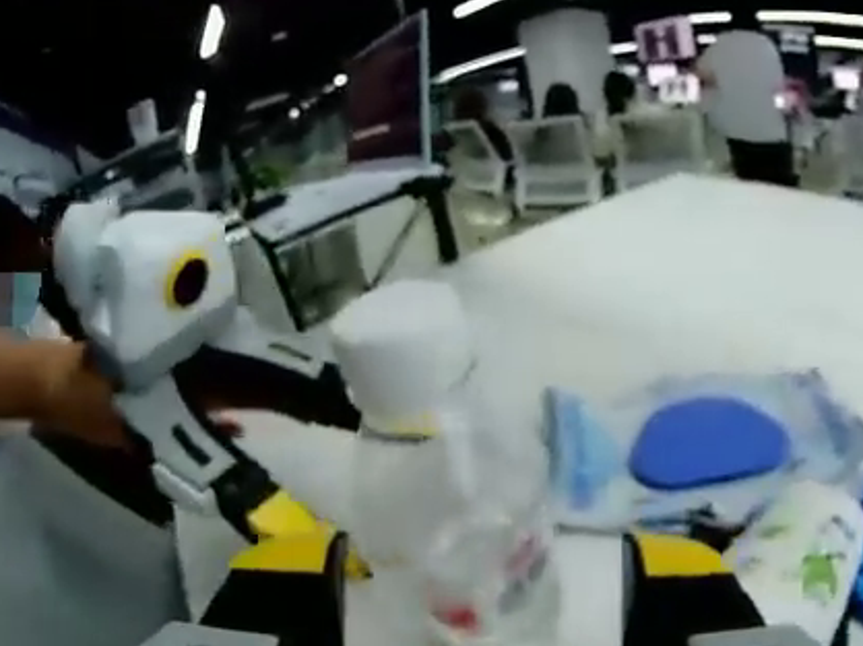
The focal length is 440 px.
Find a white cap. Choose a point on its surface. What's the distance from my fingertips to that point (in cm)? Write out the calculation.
Where the fingertips would meet: pixel (513, 522), depth ≈ 12.8 cm
White cap: pixel (403, 347), depth ≈ 8.8 cm
Ahead = object depth - fingertip depth = 8.8 - 12.8 = -4.0 cm
Right of the fingertips ≈ -2.6 cm
Down from the fingertips ≈ -5.5 cm
Total distance = √(ahead² + right² + down²) = √((-4.0)² + (-2.6)² + (-5.5)²) = 7.3 cm
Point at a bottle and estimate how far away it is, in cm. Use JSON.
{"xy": [449, 523], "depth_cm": 10.2}
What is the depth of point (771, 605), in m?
0.10
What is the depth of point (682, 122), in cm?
180.5
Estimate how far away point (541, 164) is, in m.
2.25
